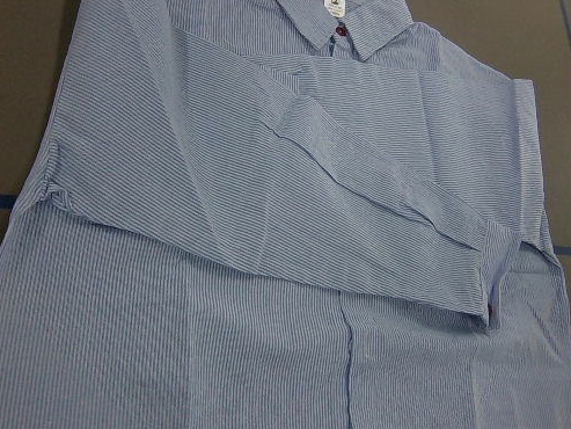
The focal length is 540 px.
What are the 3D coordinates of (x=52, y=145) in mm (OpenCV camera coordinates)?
(-170, -50, 398)

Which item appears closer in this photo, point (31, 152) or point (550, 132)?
point (31, 152)

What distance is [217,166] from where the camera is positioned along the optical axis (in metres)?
0.453

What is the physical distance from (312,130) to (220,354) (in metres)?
0.216

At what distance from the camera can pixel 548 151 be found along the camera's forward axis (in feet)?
2.150

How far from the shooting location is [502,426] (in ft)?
1.625

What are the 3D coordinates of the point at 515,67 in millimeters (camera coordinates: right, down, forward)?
(297, -189, 681)

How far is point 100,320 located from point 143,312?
0.029 m

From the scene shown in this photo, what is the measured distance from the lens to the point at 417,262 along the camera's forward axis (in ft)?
1.656

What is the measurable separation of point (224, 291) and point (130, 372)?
90 mm

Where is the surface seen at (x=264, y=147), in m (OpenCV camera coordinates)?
(-0.018, -0.058, 0.468)

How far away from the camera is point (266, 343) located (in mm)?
423

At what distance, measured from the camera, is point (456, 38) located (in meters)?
0.647

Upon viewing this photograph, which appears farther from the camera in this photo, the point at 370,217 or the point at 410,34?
the point at 410,34

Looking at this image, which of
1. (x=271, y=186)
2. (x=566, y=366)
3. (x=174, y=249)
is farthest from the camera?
(x=566, y=366)

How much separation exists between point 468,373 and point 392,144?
0.232m

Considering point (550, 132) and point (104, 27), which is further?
point (550, 132)

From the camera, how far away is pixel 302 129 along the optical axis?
491mm

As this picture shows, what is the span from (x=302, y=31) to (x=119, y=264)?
0.294m

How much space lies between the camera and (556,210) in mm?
627

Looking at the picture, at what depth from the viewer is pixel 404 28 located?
0.596 m

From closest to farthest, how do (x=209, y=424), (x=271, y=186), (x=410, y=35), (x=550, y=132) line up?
(x=209, y=424)
(x=271, y=186)
(x=410, y=35)
(x=550, y=132)

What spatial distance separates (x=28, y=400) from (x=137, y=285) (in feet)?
0.323
